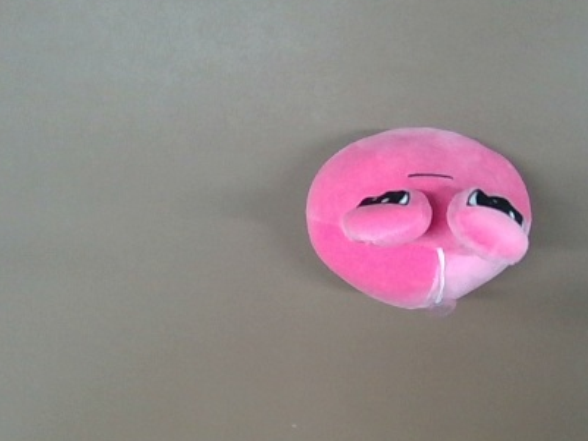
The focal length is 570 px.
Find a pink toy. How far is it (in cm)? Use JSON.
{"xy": [418, 213], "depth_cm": 37.1}
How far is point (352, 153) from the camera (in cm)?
46.3
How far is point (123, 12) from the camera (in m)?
0.51
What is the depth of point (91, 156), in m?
0.56
